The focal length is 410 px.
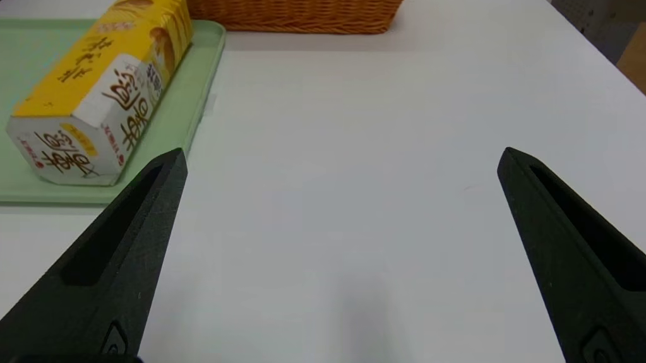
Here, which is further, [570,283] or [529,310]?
[529,310]

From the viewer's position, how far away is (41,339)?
0.195 ft

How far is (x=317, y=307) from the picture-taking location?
0.739ft

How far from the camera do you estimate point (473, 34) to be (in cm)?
47.5

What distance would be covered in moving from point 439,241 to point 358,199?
0.194 feet

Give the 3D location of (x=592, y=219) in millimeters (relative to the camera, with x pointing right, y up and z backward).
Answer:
(58, -8, -90)

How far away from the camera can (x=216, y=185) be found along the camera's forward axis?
0.29 metres

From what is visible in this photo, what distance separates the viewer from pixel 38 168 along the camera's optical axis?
0.27 metres

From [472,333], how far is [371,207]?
9.8cm

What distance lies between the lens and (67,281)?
0.240 feet

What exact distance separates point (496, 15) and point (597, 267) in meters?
0.52

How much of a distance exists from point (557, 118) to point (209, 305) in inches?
12.75

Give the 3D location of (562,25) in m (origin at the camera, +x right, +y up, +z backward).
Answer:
(0.286, 0.187, -0.499)

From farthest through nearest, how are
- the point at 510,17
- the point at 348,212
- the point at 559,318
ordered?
the point at 510,17 > the point at 348,212 > the point at 559,318

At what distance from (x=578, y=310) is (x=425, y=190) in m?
0.21

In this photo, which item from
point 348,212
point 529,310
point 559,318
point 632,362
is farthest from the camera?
point 348,212

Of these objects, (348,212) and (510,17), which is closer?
(348,212)

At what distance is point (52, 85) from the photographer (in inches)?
10.10

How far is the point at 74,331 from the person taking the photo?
6.2 centimetres

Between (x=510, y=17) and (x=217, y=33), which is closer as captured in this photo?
(x=217, y=33)

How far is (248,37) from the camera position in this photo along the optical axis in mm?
449

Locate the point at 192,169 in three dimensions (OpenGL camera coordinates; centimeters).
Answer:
(-9.7, 0.9, -29.8)

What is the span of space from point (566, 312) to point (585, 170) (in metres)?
0.27
